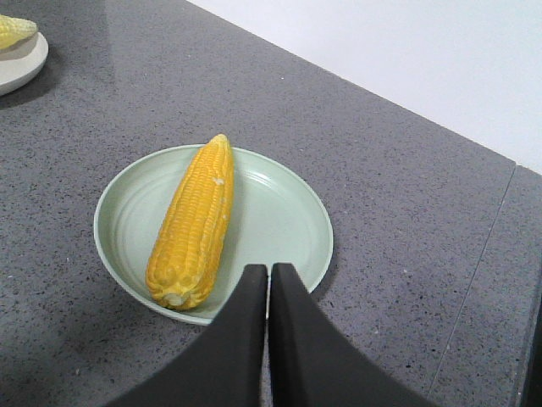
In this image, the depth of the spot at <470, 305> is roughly 0.361 m.
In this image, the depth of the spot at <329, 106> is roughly 0.569 m.
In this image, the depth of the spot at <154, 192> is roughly 0.373 m.
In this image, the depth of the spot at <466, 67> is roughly 0.546 m.
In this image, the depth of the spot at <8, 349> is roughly 0.264 m.
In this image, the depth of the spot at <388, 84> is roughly 0.614 m.
